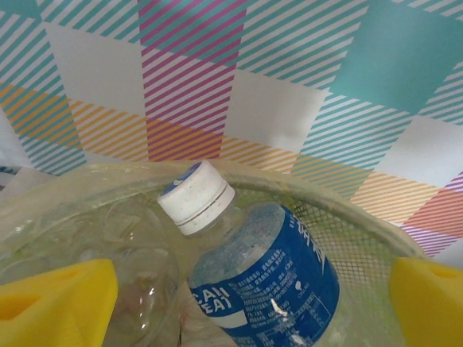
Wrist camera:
[request] Let me know the depth of the blue-labelled plastic bottle at (x=262, y=271).
[reply] 128 millimeters
[request] Point to the bin.
[reply] (x=350, y=208)
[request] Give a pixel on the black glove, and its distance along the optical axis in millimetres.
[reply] The camera can't see the black glove from here.
